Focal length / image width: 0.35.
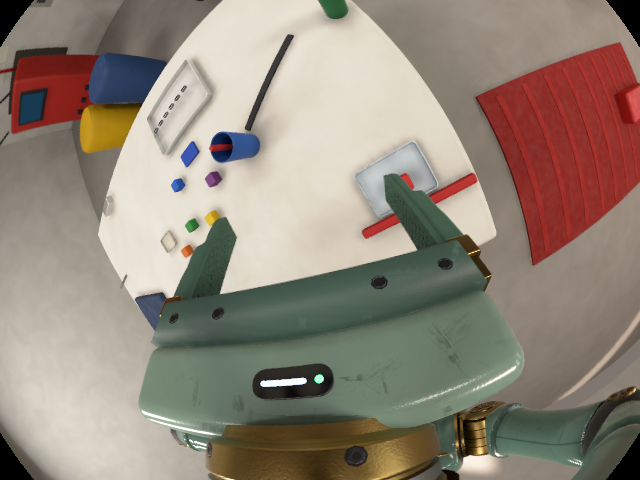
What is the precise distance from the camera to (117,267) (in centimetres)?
102.3

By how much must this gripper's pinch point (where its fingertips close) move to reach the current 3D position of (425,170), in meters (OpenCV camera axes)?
(0.224, -0.118, 0.256)

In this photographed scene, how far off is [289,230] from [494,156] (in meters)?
1.26

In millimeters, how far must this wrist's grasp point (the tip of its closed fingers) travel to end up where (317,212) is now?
364

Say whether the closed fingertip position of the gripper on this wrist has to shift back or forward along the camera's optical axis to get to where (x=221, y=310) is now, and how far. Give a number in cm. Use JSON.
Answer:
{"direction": "back", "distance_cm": 8.6}

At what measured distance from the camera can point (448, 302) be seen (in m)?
0.05

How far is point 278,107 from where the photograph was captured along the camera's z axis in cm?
44.1

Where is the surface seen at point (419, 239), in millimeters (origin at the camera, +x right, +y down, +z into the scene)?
(49, 0, 103)

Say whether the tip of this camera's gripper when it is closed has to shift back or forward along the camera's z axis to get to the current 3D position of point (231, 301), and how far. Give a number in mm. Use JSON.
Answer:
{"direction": "back", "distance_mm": 84}

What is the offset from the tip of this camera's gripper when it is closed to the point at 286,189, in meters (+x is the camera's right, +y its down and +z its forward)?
(-0.068, -0.095, 0.361)

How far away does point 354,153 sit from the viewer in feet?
1.44

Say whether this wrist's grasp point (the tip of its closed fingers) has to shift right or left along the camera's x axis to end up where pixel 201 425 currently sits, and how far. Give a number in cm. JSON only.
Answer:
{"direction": "left", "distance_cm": 1.9}

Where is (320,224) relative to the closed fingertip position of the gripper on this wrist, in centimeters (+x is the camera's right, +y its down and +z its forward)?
(1.1, -1.4, 37.1)

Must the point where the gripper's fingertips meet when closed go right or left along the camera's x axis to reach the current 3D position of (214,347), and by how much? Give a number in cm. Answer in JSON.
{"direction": "left", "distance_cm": 2.0}

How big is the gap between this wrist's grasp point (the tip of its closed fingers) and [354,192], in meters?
0.34

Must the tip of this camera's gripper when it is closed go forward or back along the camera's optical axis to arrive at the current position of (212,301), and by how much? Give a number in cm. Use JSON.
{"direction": "back", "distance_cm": 8.2}

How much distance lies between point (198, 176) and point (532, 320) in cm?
242.1

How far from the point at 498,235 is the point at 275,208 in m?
1.38

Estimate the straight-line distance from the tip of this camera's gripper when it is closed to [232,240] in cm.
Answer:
5.7

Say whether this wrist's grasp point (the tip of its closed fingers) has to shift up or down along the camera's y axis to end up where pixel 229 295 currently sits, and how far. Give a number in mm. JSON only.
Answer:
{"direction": "down", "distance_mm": 41}
